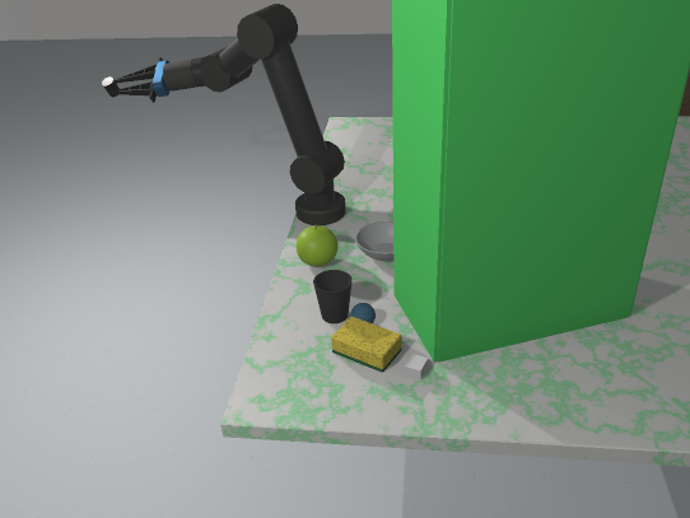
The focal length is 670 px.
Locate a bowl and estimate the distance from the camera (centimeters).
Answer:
(377, 241), 136.2 centimeters

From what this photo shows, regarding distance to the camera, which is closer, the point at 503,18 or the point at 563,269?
the point at 503,18

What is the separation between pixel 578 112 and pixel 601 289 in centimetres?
32.7

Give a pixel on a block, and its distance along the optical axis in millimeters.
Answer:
(416, 367), 1031 millimeters

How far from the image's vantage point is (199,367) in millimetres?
2179

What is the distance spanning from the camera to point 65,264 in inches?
107.66

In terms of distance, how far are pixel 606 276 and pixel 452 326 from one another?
0.265 m

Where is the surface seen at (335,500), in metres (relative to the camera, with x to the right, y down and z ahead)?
(-0.025, 0.625, 1.732)

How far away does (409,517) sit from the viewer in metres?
1.682

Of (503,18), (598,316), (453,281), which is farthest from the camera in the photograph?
(598,316)

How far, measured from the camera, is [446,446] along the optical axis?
3.109 feet

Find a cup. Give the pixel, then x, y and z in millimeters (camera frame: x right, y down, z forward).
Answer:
(334,301), at (-18, 71, 1122)

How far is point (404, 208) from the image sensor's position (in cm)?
106.4

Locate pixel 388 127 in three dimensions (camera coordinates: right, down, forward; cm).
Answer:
(12.2, -36.7, 187.2)

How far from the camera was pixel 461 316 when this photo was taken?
1.027 metres

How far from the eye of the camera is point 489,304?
103.1cm

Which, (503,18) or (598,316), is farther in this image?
(598,316)

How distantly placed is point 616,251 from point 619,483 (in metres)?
0.955

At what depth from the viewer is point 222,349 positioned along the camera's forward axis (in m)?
2.247

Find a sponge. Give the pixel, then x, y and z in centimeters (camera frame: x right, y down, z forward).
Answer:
(367,344), at (3.5, 13.5, 105.8)

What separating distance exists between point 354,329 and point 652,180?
1.656 feet
